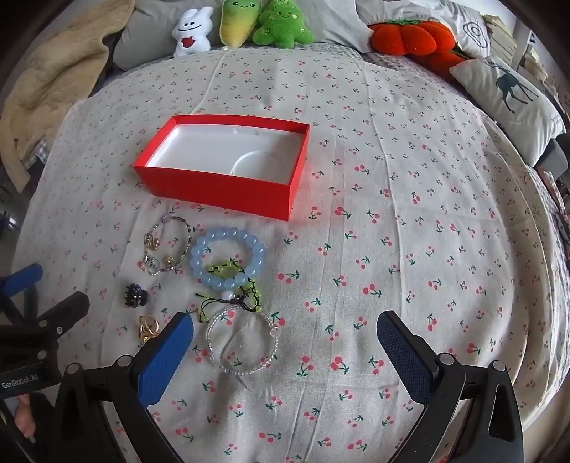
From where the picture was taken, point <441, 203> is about 24 cm away.
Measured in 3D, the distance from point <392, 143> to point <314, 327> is 28 cm.
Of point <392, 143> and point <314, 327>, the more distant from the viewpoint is point <392, 143>.
